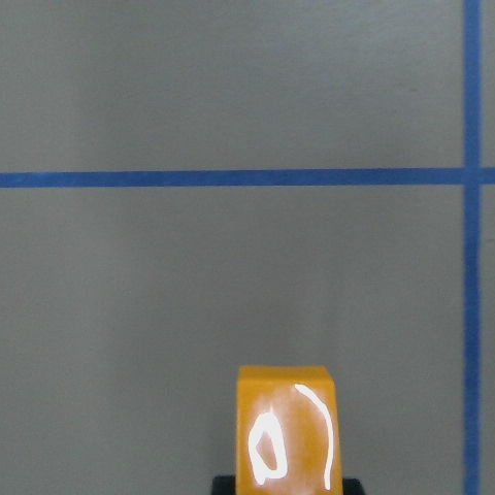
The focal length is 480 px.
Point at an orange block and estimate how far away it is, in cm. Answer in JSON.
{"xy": [289, 448], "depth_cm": 14.7}
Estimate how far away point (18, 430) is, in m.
0.315
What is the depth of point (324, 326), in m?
0.293
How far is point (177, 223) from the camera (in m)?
0.300
